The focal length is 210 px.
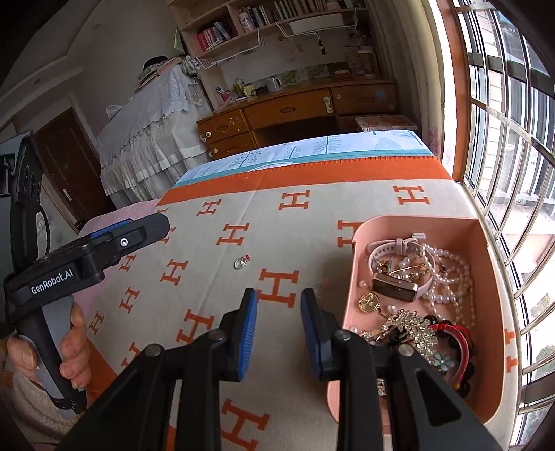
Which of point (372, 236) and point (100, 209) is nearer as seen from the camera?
point (372, 236)

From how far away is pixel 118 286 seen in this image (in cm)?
31.9

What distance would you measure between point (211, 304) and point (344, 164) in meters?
0.309

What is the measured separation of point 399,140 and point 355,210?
256 millimetres

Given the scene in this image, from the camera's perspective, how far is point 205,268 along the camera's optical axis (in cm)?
27.6

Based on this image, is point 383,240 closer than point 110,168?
Yes

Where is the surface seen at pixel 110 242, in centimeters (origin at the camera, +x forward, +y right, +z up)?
(9.3, -9.6, -0.2)

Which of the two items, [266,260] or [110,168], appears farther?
[110,168]

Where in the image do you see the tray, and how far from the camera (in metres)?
(361, 228), 0.176 metres

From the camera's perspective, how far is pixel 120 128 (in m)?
1.348

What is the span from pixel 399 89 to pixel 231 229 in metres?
1.050

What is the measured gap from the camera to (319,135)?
113.9cm

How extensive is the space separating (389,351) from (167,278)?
1.004ft

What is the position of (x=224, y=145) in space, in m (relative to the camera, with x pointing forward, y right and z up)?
(1.229, -0.342, 0.595)

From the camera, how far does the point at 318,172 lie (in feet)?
1.153

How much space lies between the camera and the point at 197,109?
3.991 feet

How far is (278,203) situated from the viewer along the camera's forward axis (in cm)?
32.6

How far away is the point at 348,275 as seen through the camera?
0.203 meters
